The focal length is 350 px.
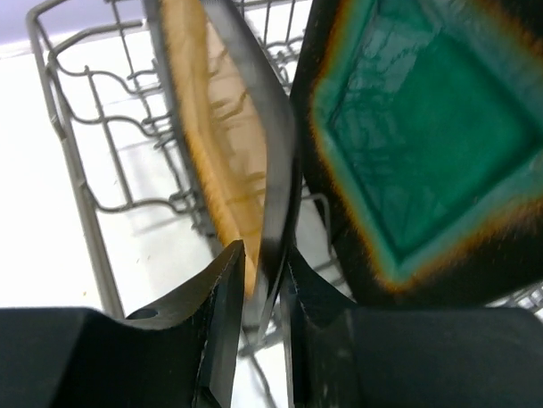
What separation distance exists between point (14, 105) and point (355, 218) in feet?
1.071

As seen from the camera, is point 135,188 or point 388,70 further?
point 135,188

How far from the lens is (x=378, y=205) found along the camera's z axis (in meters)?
0.212

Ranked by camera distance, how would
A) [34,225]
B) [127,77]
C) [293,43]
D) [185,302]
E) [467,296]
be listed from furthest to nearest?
[293,43] → [127,77] → [34,225] → [467,296] → [185,302]

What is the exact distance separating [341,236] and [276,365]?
101 mm

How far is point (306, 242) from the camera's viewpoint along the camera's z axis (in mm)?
280

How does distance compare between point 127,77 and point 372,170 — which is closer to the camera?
point 372,170

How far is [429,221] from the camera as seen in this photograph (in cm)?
17.2

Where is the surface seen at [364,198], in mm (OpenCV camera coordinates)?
(60, -3, 227)

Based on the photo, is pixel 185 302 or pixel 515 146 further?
pixel 515 146

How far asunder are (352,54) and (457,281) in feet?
0.469

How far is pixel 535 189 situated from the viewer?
0.119m

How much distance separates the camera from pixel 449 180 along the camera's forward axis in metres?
0.156

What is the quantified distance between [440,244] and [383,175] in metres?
0.053

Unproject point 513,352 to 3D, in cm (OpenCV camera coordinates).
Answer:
(2.2, 1.4, 3.2)

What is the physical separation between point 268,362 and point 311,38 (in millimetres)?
224

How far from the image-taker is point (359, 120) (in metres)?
0.219

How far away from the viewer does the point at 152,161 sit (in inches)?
12.19

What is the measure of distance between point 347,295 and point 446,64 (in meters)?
0.171

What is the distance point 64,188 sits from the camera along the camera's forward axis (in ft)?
0.942

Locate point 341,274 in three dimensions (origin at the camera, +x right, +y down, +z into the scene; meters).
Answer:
(0.054, 0.054, 0.270)

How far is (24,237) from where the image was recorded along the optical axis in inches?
10.33

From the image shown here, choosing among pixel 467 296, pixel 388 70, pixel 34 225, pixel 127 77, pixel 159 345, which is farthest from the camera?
pixel 127 77
